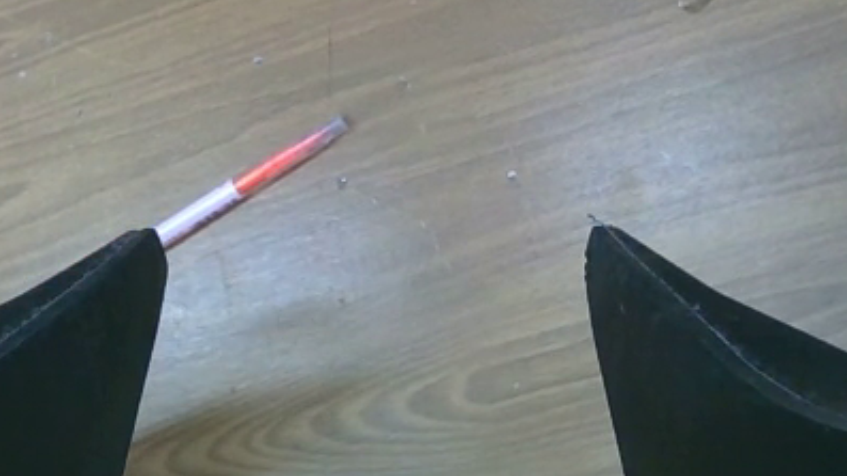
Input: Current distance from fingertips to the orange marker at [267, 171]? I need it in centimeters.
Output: About 21.3 centimeters
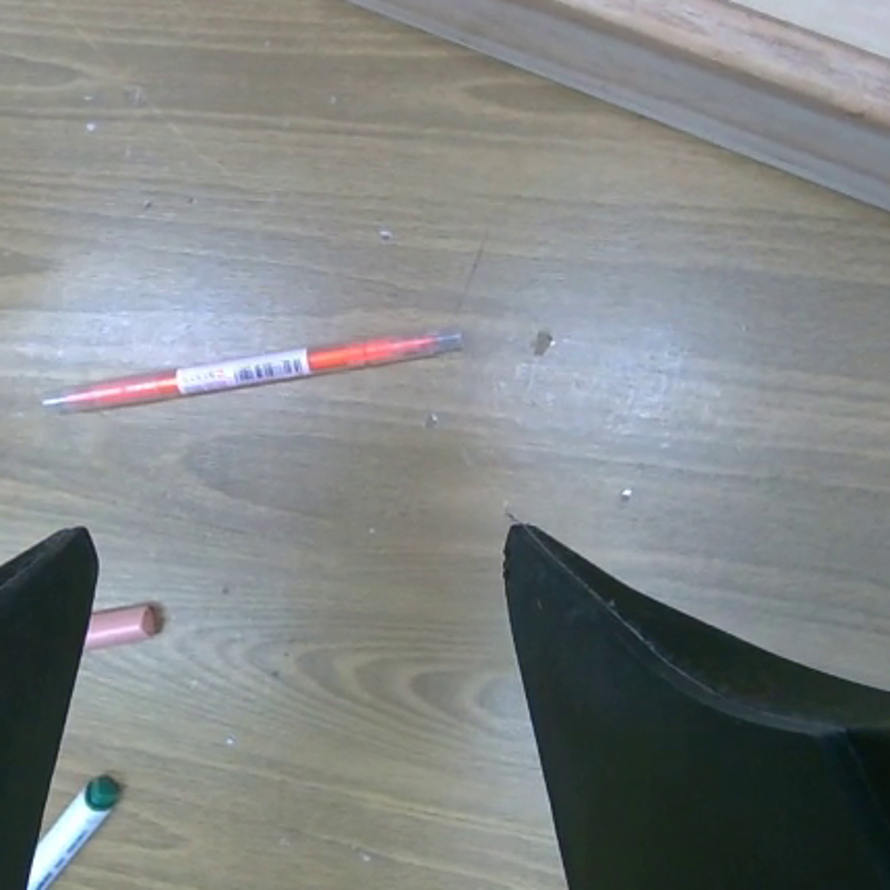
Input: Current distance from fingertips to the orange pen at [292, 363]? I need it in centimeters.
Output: About 15.4 centimeters
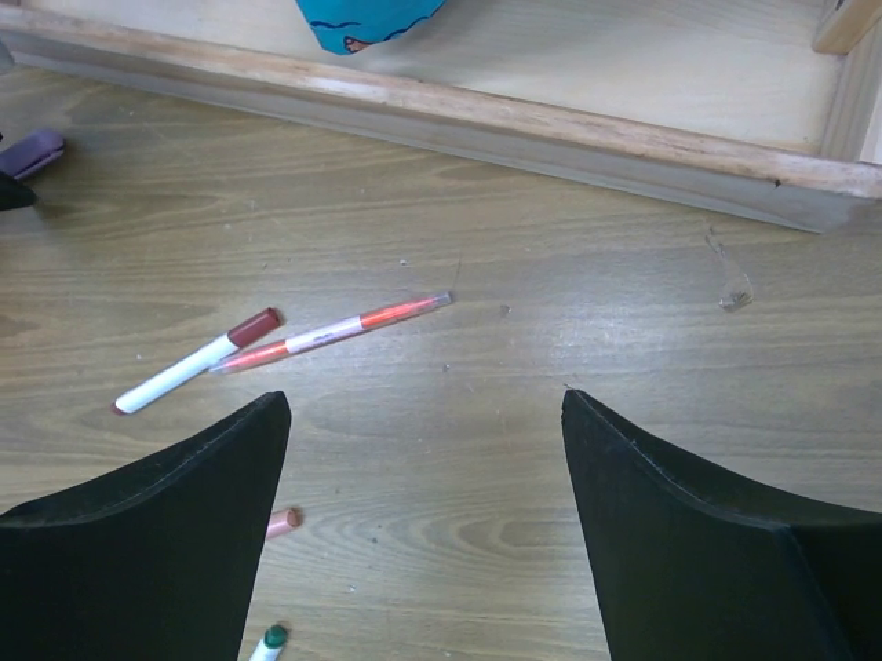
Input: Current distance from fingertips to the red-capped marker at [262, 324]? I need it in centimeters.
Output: About 21.3 centimeters
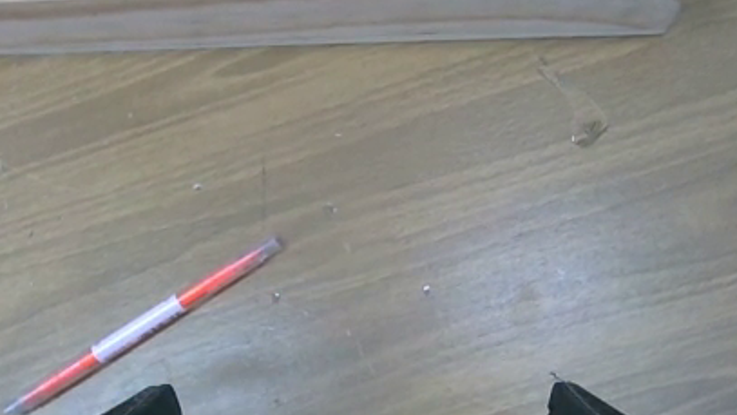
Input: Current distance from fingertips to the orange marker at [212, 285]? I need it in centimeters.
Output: About 20.3 centimeters
